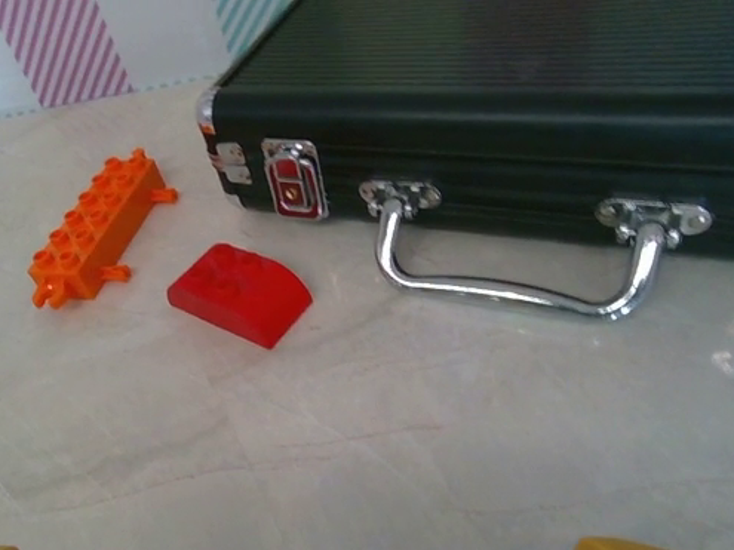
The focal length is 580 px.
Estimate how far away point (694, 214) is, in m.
0.20
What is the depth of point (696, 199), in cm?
20.0
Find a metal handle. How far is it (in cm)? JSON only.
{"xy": [509, 288], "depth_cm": 22.7}
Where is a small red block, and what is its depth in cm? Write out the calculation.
Pixel: (242, 292)
Edges: (190, 268), (299, 317)
Size in the image = sqrt((299 - 190)^2 + (317 - 268)^2) = 120 px
True size: about 5.5 cm
Depth = focal length * true size / size in the image = 580 * 5.5 / 120 = 26.6 cm
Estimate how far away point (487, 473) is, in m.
0.19
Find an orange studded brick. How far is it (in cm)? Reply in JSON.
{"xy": [98, 227], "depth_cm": 30.6}
